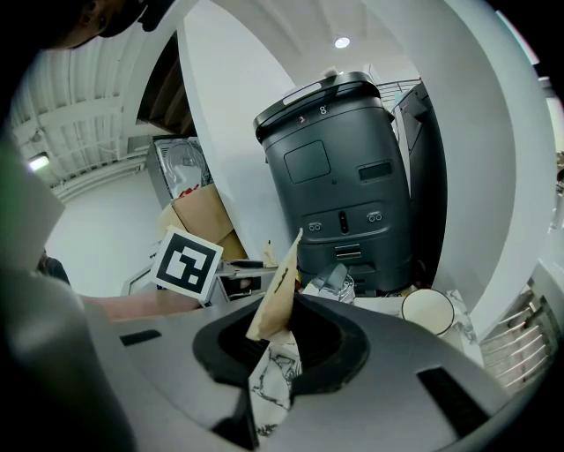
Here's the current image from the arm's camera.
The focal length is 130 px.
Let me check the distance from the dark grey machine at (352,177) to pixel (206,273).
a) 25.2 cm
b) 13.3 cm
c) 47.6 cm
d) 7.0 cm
c)
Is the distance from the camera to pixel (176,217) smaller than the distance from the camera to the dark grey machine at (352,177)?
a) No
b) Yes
a)
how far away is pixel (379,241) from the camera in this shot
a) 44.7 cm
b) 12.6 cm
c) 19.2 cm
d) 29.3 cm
a)
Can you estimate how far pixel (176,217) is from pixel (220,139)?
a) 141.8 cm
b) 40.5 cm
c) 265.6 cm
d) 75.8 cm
b)
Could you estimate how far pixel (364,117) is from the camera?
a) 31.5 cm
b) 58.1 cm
a)
